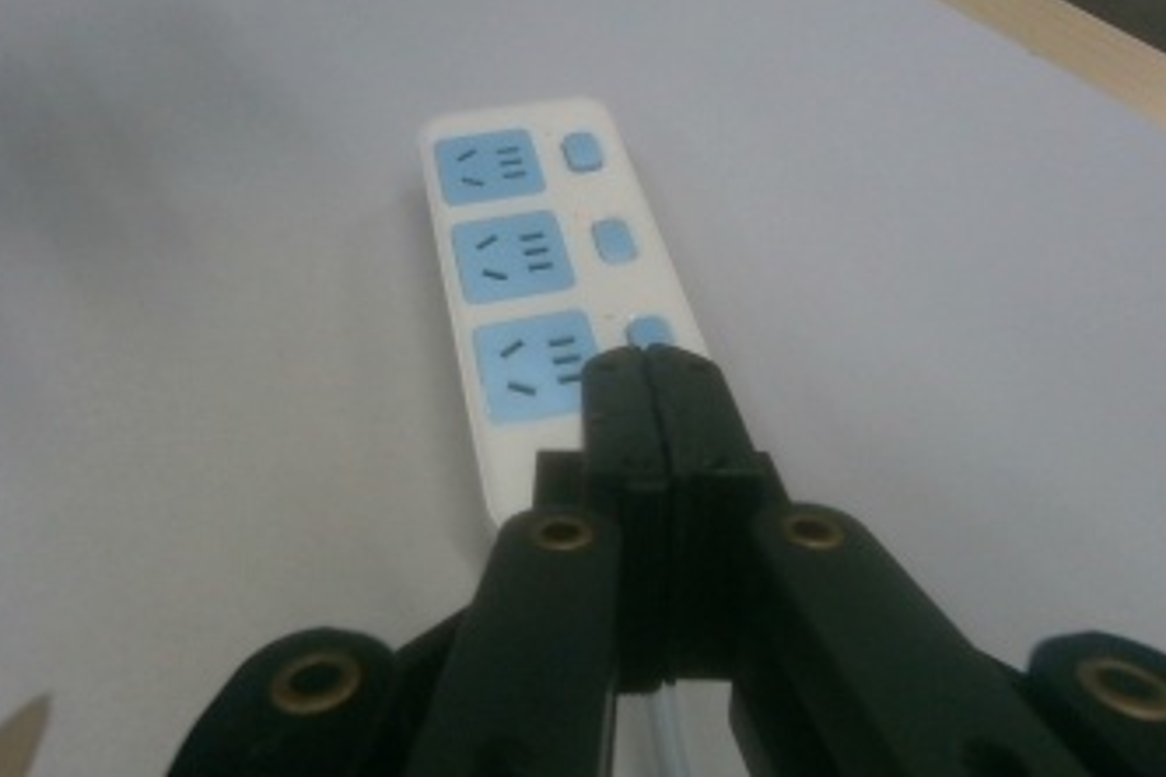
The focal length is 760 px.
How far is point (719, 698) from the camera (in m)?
0.197
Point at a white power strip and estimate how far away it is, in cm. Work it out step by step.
Position in the image: (554, 260)
Opposite edges: (454, 323), (677, 278)
Size in pixels = sqrt((677 - 454)^2 + (323 - 278)^2) = 227 px
Physical size ≈ 6.9 cm
Distance from the camera = focal length * physical size / size in pixels = 760 * 6.9 / 227 = 23.1 cm
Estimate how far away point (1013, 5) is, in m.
0.403
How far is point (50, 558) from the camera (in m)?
0.210
